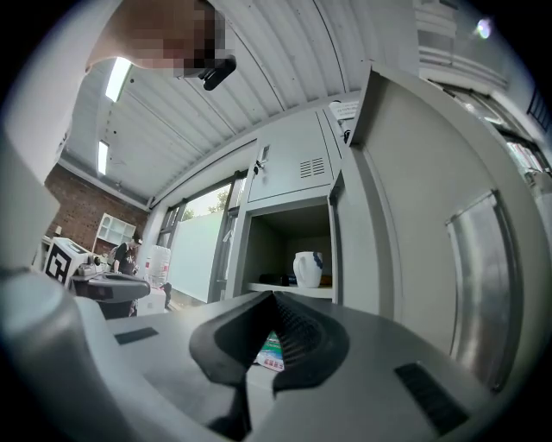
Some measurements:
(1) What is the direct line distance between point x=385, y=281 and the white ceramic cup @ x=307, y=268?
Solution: Approx. 23.4 centimetres.
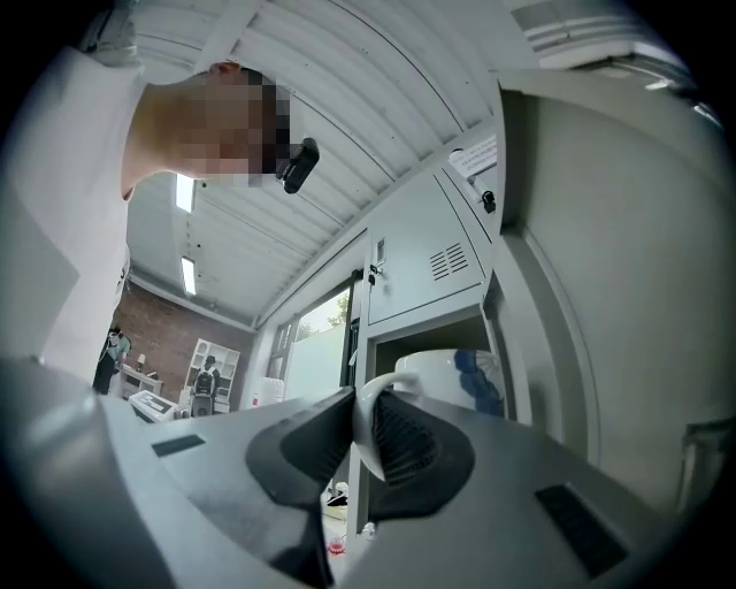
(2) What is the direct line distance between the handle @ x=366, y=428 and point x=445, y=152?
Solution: Approx. 168.5 centimetres.
